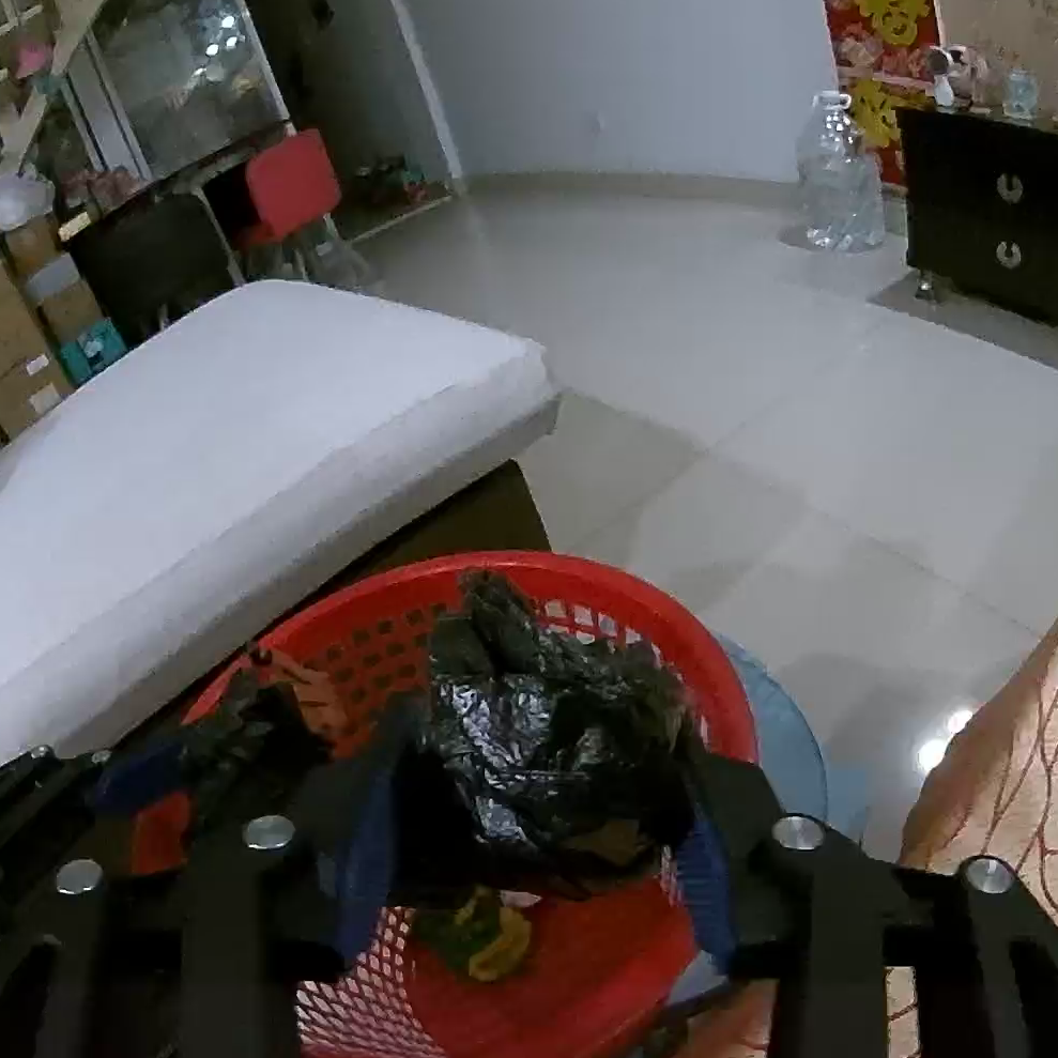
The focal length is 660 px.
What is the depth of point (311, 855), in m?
0.073
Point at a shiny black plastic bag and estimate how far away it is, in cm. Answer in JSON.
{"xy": [542, 770], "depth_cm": 9.5}
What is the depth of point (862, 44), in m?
1.189
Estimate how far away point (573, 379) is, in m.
1.342
